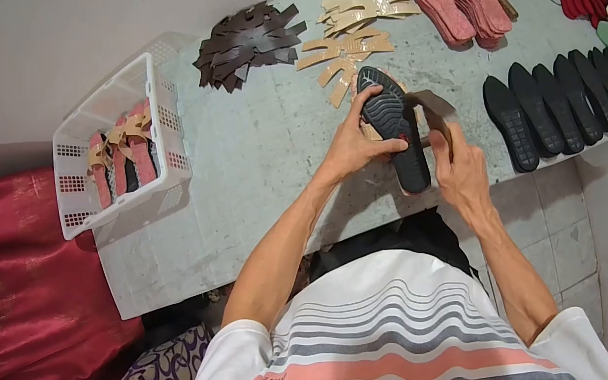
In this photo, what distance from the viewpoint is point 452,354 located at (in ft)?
0.626

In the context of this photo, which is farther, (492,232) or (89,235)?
(89,235)

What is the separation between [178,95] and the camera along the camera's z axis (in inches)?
31.17

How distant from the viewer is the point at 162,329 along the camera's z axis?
1.242 m

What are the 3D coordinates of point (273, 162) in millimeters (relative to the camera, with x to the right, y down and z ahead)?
(-73, -66, 717)

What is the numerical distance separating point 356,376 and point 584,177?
1.657 m

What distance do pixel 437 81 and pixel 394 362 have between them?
642 millimetres

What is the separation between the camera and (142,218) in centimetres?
80.2

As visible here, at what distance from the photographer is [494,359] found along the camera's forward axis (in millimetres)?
178

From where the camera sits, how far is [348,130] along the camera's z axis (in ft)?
1.551

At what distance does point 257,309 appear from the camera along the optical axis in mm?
369

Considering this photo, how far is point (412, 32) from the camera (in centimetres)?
65.9

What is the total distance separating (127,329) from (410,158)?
1.042 m

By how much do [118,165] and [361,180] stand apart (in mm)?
708

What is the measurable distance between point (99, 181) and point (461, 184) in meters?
0.970

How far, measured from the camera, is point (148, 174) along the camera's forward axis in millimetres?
773

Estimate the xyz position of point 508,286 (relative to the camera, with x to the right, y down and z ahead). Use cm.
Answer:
(28.1, 13.2, 34.0)

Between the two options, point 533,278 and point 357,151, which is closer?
point 533,278

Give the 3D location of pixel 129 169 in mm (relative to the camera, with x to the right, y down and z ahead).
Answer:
(-522, -73, 799)

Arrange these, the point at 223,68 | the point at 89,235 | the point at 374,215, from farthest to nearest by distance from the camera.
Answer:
1. the point at 89,235
2. the point at 223,68
3. the point at 374,215

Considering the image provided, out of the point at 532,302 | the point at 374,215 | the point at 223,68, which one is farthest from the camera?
the point at 223,68

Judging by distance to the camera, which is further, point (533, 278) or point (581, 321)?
point (533, 278)

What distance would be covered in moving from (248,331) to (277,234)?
0.141m
